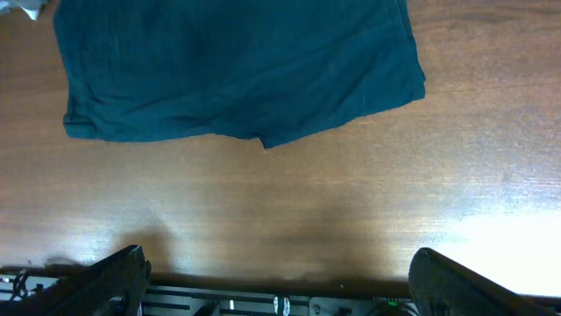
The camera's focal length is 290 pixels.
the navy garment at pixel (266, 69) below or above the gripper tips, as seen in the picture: Above.
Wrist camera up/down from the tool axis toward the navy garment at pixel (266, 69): Up.
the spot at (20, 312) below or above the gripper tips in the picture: Below.
